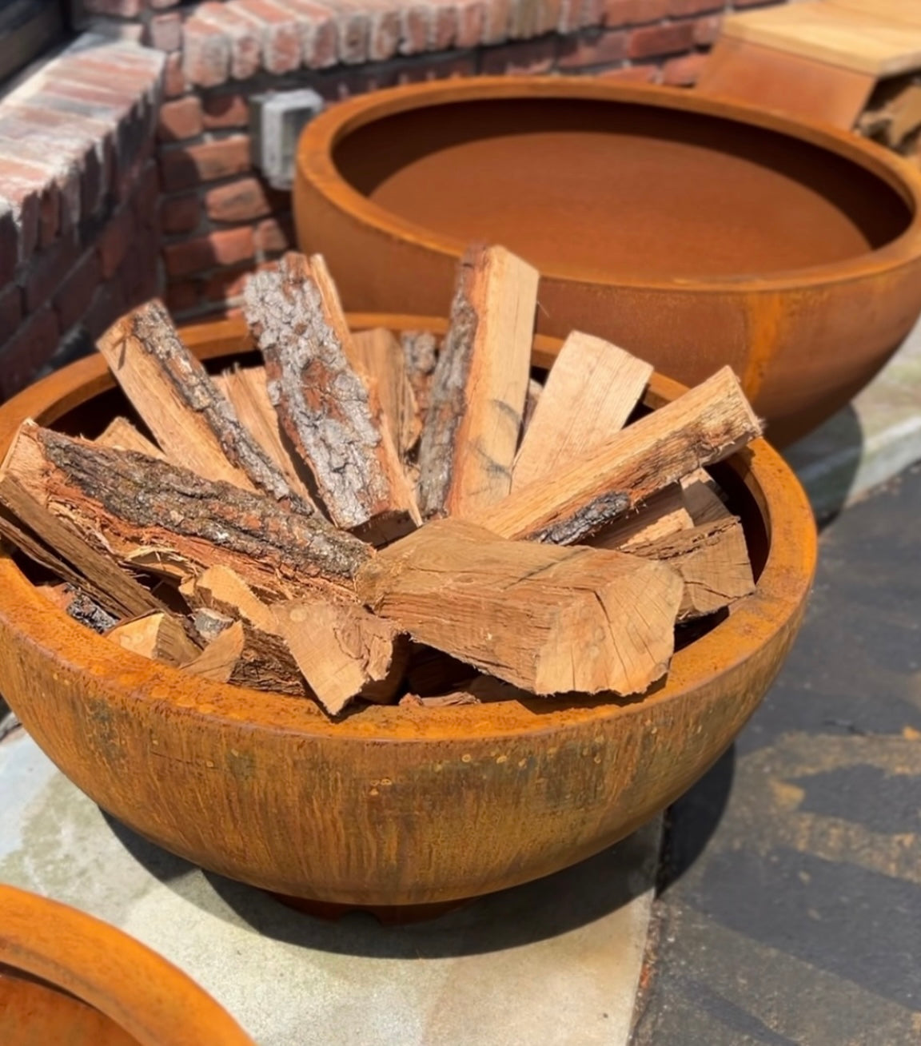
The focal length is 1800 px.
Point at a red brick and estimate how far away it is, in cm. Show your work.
Location: (204, 162)
Opposite edges: (161, 173), (248, 151)
Size in pixels = √((248 - 161)² + (173 - 151)²) = 90 px
Real size ≈ 13.8 cm
Distance from the camera = focal length · real size / size in pixels = 1800 · 13.8 / 90 = 276.0 cm
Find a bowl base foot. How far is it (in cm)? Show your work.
Location: (375, 910)
Opposite edges: (270, 896), (469, 902)
Size in pixels = √((469 - 270)² + (902 - 896)²) = 199 px
Real size ≈ 20.3 cm
Distance from the camera = focal length · real size / size in pixels = 1800 · 20.3 / 199 = 183.6 cm
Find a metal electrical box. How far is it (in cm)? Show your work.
Location: (280, 131)
Opposite edges: (266, 180), (290, 91)
Size in pixels = √((290 - 266)² + (180 - 91)²) = 92 px
Real size ≈ 14.1 cm
Distance from the camera = focal length · real size / size in pixels = 1800 · 14.1 / 92 = 275.9 cm
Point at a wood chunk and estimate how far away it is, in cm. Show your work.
Location: (528, 606)
Opposite edges: (359, 572), (670, 638)
Size in pixels = √((670 - 359)² + (638 - 572)²) = 318 px
Real size ≈ 27.5 cm
Distance from the camera = focal length · real size / size in pixels = 1800 · 27.5 / 318 = 155.7 cm
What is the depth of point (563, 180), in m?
2.656
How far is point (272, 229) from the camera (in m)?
2.955
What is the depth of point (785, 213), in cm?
256.9
